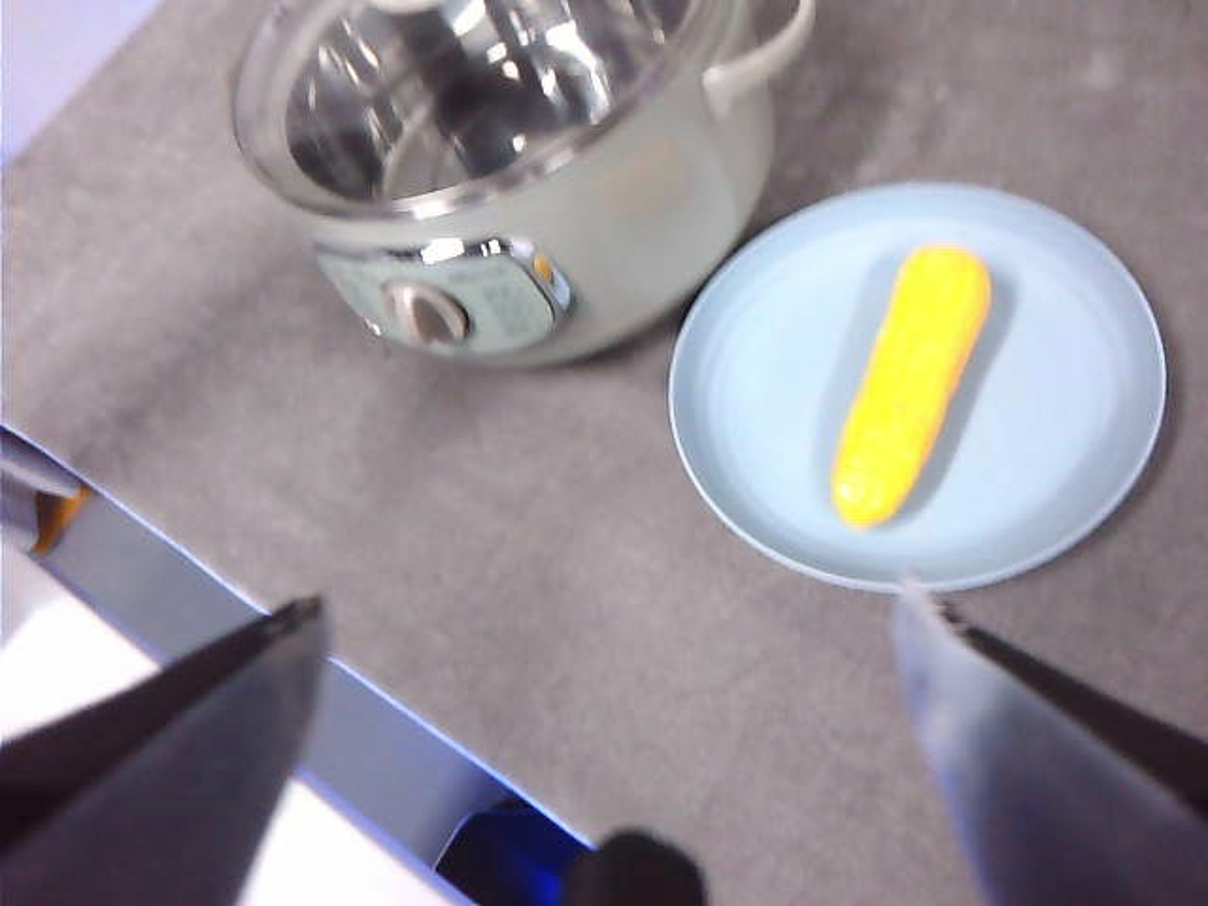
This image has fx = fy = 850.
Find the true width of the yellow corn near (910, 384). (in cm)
3.7 cm.
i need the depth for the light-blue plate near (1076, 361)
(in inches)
14.3 in.
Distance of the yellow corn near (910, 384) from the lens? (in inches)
13.6 in.
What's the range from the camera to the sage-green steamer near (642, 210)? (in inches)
14.2 in.
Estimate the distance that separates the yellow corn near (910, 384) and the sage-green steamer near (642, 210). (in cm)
13.2 cm.
